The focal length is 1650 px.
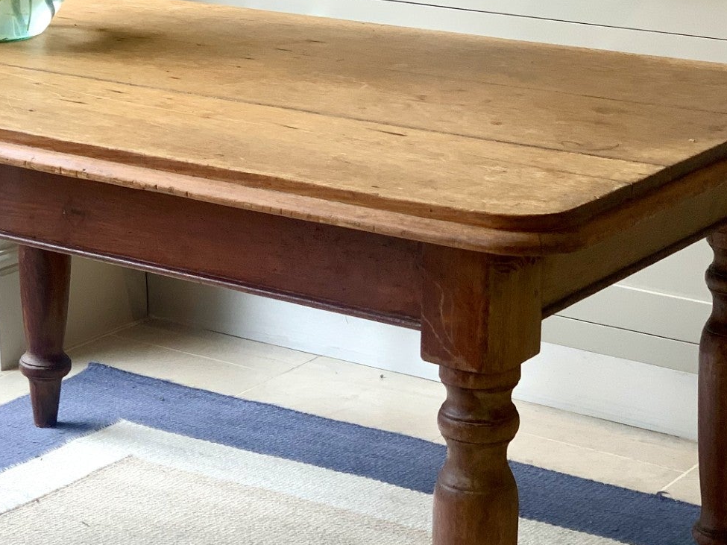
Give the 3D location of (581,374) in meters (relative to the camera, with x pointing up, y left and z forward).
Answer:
(-0.20, -0.42, 3.25)

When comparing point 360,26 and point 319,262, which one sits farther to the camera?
point 360,26

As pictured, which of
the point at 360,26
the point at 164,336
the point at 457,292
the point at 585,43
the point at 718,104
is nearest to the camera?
the point at 457,292

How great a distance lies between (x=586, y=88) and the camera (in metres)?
2.12

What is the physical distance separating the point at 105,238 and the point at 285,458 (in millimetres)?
1127

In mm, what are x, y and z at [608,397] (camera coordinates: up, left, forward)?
(-242, -471, 3222)

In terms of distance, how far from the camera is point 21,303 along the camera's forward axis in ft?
10.3

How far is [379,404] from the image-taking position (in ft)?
10.7

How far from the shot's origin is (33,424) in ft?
10.1

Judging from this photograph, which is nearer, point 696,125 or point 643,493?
point 696,125

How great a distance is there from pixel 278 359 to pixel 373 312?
1.78 meters

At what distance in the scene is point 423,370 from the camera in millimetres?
3396

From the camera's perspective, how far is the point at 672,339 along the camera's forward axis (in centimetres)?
305

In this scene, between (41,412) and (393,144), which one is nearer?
(393,144)

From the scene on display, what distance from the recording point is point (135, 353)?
3.52 metres

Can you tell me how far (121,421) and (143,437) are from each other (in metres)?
0.09

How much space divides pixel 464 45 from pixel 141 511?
946 mm

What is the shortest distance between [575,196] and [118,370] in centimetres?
193

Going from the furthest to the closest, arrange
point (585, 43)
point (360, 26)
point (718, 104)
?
point (585, 43) → point (360, 26) → point (718, 104)

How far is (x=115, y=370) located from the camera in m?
3.39

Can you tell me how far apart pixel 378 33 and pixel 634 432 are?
110 cm

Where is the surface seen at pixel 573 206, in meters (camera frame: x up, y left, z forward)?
(0.06, -0.20, 1.60)

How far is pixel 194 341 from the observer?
11.9ft
